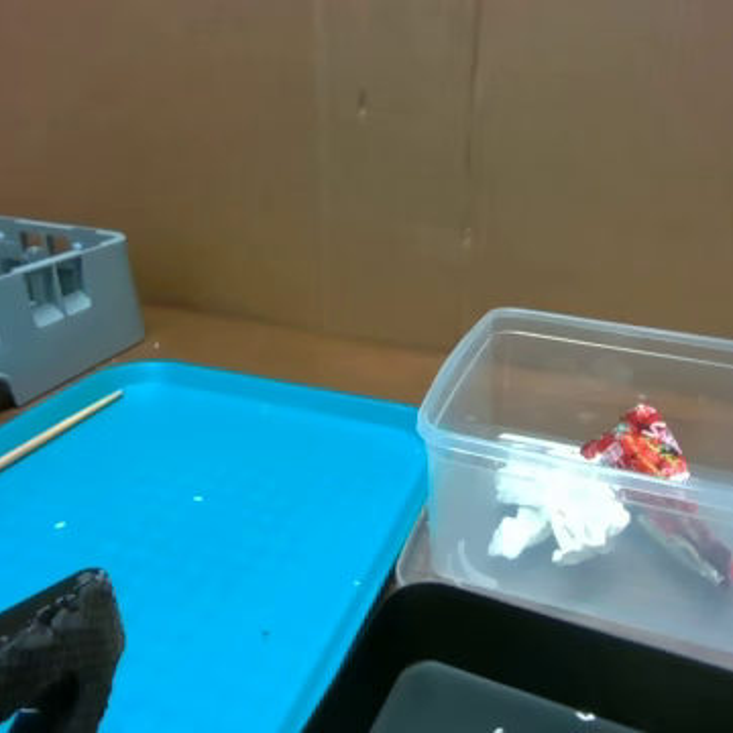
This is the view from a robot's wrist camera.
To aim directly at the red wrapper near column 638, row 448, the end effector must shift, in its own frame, down.
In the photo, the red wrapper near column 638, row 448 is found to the right of the gripper.
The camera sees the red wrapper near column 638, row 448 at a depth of 0.420 m.
